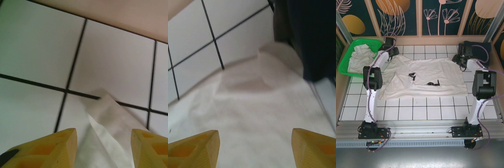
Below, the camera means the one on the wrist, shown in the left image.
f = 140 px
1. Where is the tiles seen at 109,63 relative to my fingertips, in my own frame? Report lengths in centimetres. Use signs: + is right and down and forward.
(0.8, -2.1, 9.5)
